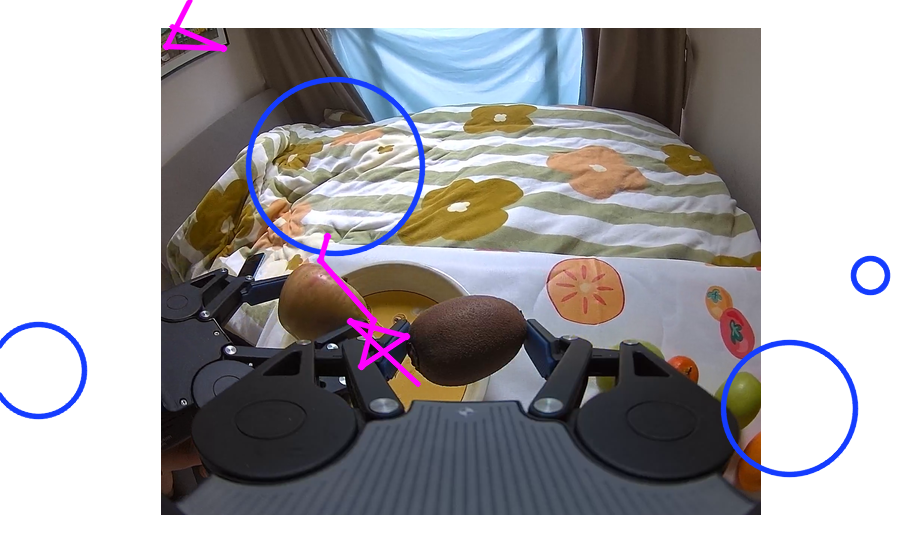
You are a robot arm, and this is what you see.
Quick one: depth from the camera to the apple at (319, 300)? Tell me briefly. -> Roughly 16.9 cm from the viewpoint.
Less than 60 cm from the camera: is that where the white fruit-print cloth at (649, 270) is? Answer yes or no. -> Yes
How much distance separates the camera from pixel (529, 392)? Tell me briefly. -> The camera is 20.1 cm from pixel (529, 392).
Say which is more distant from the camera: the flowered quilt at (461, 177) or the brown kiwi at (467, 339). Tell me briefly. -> The flowered quilt is the more distant one.
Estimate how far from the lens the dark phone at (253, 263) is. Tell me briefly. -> Roughly 64.9 cm.
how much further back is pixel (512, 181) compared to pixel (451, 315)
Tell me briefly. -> Just about 56.0 cm.
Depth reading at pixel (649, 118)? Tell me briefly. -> Pixel (649, 118) sits about 94.4 cm away.
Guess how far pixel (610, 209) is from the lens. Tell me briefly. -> About 58.6 cm.
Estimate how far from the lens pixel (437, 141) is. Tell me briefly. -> It's about 92.7 cm away.
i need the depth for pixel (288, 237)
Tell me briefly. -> Depth: 70.6 cm.
